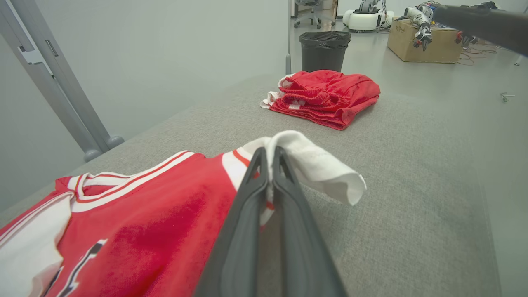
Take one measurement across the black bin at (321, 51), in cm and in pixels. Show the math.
Physical span ≈ 23.5 cm
Edge pixels: (301, 51), (345, 51)
Span in pixels = 345 − 301 = 44 px
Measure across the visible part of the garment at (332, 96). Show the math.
Physical span ≈ 15.0 cm
Edge pixels: (279, 81), (366, 107)
Span in pixels = √((366 − 279)² + (107 − 81)²) = 91 px
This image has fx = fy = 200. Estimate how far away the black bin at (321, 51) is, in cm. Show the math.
Distance from the camera = focal length × physical span / span in pixels = 200 × 23.5 / 44 = 106.8 cm
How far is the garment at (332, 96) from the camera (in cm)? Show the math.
Distance from the camera = focal length × physical span / span in pixels = 200 × 15.0 / 91 = 33.0 cm
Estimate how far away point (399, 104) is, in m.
0.371
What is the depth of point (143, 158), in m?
0.274
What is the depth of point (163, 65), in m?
0.623
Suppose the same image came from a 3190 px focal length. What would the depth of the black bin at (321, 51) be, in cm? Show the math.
Distance from the camera = focal length × physical span / span in pixels = 3190 × 23.5 / 44 = 1703.8 cm
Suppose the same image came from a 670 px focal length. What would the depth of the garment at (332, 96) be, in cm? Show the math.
Distance from the camera = focal length × physical span / span in pixels = 670 × 15.0 / 91 = 110.4 cm
